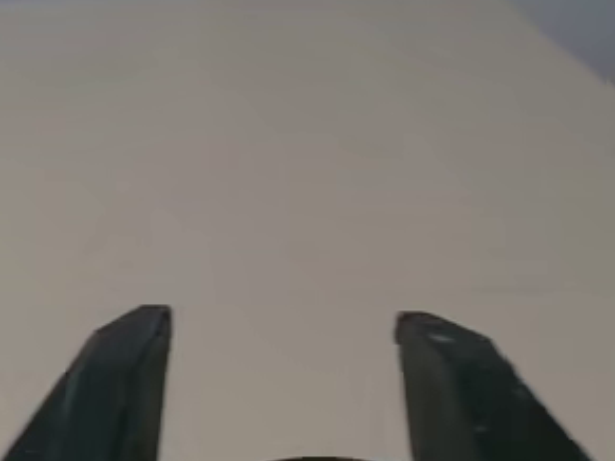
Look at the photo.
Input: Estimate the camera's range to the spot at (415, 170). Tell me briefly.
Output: 587 mm.
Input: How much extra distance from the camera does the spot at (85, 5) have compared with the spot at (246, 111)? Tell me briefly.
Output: Something like 253 mm.
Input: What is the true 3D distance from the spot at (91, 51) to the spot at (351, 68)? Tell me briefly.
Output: Estimated: 245 mm.
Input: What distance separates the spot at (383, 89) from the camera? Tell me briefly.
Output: I'd say 711 mm.
